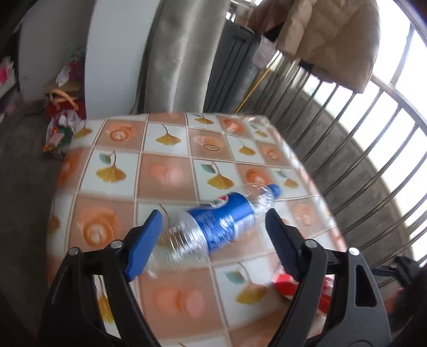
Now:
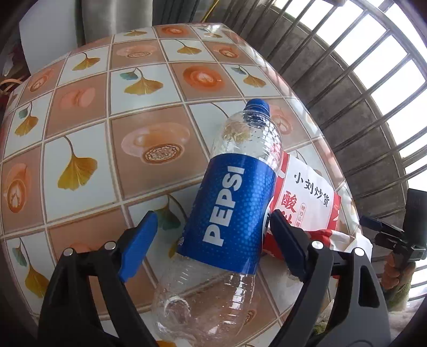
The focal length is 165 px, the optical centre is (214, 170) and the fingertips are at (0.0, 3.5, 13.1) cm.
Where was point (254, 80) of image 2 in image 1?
[291, 182]
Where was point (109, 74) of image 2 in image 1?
[192, 161]
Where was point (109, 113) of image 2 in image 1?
[198, 198]
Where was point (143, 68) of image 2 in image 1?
[217, 164]
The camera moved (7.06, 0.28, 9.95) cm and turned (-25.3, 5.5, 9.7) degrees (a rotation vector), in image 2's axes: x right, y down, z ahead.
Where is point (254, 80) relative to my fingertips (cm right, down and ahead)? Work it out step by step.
Match in image 1: (291, 182)
Lens distortion: too large to triangulate
Estimated depth ≈ 27.4 cm
Right of the camera ≈ 7.7 cm
Down from the camera ≈ -17.1 cm
From the fingertips = (right, down, depth) - fingertips = (7.7, -17.1, 27.4) - (0.0, 3.5, 13.1) = (7.7, -20.6, 14.3) cm
Between the fingers? no
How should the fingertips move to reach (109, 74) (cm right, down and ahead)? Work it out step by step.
Match in image 1: (192, 161)
Lens distortion: too large to triangulate
Estimated depth ≈ 17.6 cm
Right of the camera ≈ -15.6 cm
Down from the camera ≈ -14.2 cm
From the fingertips = (right, down, depth) - fingertips = (-15.6, -14.2, 17.6) - (0.0, 3.5, 13.1) = (-15.6, -17.7, 4.5) cm
Between the fingers? no
